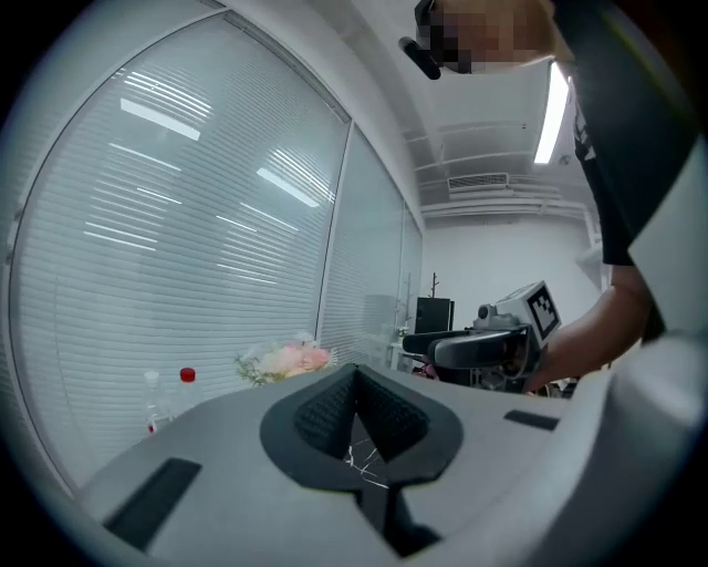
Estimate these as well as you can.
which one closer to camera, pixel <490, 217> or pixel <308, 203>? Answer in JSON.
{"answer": "pixel <308, 203>"}
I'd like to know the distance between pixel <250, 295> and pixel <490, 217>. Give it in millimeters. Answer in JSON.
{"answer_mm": 3476}
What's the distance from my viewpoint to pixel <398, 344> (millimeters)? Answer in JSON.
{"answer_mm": 1581}
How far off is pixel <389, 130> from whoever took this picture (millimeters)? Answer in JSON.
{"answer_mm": 1497}
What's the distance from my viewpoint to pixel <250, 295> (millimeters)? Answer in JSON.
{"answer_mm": 543}
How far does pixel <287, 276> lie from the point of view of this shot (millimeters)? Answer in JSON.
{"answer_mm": 664}
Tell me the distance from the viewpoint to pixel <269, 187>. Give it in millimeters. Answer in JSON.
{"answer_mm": 564}
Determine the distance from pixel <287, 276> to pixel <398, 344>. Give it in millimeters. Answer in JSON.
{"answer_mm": 1335}
